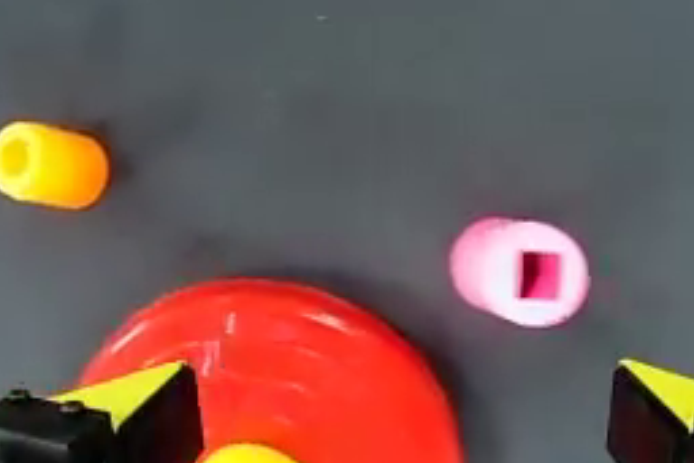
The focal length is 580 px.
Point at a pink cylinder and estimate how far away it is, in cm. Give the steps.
Position in the image: (521, 272)
Opposite edges: (496, 316), (544, 222)
Size in pixels = √((544 - 496)² + (316 - 222)²) = 106 px
Real size ≈ 3.6 cm
Depth = focal length × real size / size in pixels = 580 × 3.6 / 106 = 19.7 cm
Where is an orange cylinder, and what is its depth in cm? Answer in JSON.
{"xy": [39, 163], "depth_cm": 17.1}
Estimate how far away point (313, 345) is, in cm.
20.5
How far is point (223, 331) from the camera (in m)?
0.202
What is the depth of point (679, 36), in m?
0.262
